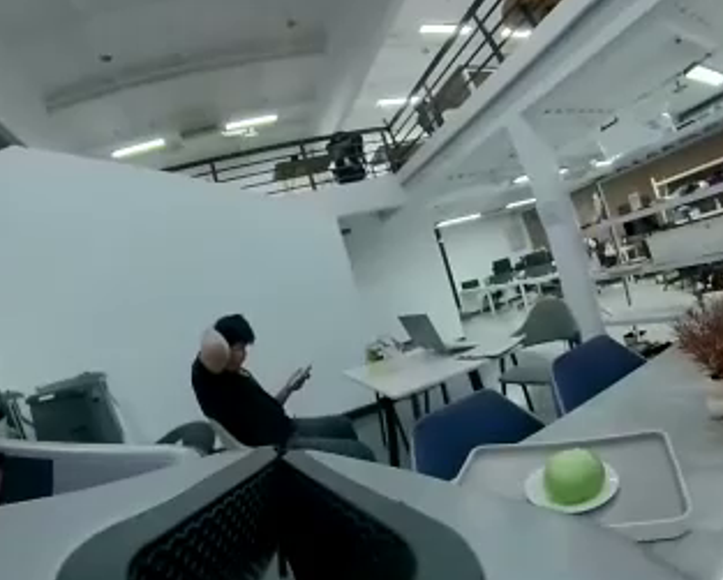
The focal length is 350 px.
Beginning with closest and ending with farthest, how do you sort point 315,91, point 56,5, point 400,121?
point 56,5, point 400,121, point 315,91

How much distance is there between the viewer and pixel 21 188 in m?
2.273

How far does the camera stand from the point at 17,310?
215.8cm

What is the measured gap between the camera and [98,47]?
3.705 m

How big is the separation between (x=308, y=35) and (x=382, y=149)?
2459mm

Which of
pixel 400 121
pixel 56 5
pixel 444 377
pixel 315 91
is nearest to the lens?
pixel 444 377

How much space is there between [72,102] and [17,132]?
1305mm

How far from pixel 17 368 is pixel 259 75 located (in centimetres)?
617.0

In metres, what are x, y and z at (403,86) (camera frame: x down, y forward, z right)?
(-4.397, 7.131, 1.050)

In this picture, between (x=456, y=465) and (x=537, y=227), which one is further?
(x=537, y=227)

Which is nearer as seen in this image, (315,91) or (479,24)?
(479,24)

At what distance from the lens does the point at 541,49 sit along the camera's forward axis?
2497 mm

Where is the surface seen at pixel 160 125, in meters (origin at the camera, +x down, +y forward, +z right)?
(-3.472, 6.024, -4.026)

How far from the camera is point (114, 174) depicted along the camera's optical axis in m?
2.639

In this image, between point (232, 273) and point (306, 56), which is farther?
point (306, 56)

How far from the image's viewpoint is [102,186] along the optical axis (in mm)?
2583

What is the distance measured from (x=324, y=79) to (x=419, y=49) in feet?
6.419

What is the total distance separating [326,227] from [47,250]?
2695mm

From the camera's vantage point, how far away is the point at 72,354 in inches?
90.88

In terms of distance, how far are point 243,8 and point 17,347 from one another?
18.103 ft

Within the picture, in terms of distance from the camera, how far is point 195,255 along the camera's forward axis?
2.835 m

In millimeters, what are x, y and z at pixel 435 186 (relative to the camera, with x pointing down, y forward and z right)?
(-1585, 5366, 1168)

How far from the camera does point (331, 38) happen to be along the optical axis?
17.992ft
